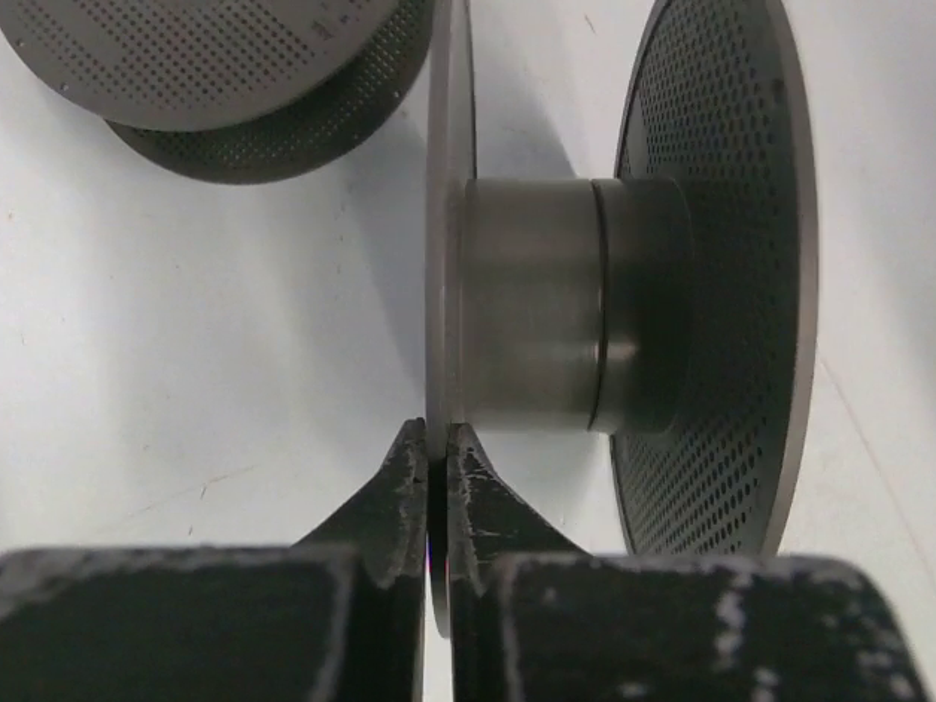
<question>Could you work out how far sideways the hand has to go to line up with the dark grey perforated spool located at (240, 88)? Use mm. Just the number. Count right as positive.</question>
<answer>-84</answer>
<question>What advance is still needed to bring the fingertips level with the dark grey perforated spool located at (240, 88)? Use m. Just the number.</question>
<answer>0.173</answer>
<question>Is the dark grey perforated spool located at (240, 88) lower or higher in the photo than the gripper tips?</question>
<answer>higher</answer>
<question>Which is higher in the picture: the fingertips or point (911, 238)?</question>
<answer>point (911, 238)</answer>
